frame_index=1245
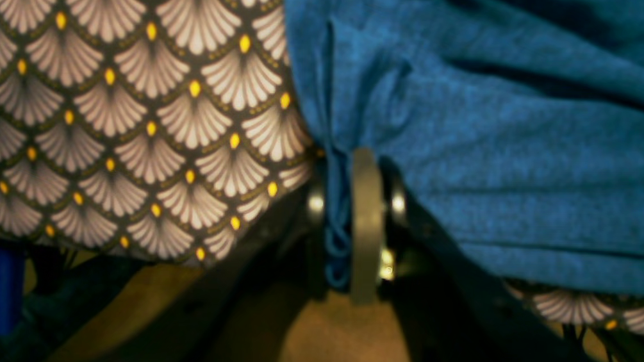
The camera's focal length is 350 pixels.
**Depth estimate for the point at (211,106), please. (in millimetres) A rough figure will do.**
155

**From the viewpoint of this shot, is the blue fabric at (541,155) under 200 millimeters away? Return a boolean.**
true

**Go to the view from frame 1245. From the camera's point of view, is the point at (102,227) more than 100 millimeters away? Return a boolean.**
true

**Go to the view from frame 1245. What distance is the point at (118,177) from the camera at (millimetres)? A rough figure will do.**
172

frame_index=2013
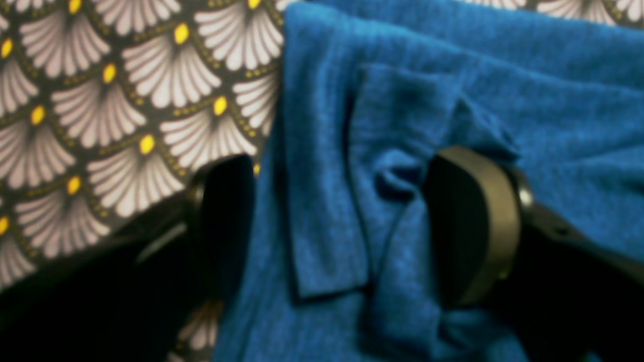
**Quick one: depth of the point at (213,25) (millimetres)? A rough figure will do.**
128

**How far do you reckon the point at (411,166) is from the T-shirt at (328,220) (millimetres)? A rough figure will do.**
29

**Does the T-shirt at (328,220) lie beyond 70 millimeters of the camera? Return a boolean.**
true

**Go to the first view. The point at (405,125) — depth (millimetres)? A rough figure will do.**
131

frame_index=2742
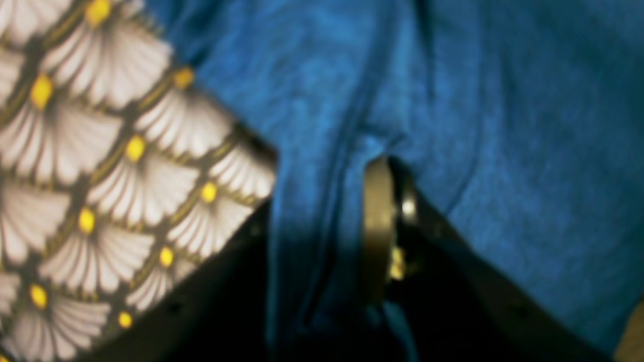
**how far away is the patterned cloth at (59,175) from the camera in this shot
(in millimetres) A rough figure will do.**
110

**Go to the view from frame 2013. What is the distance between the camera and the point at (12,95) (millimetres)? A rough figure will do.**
129

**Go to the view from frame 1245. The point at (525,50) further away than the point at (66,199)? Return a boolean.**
false

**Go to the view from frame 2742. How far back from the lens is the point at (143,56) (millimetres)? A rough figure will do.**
110

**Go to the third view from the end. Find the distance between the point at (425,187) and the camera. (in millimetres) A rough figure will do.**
134

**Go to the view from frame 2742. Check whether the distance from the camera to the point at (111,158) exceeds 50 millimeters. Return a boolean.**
true

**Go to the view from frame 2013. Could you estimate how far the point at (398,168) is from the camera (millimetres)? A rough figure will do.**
101

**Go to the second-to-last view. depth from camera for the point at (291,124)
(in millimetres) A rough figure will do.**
105

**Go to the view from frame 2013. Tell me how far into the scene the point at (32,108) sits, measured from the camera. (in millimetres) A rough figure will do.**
129

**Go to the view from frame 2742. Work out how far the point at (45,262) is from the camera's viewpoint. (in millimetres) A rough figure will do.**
114

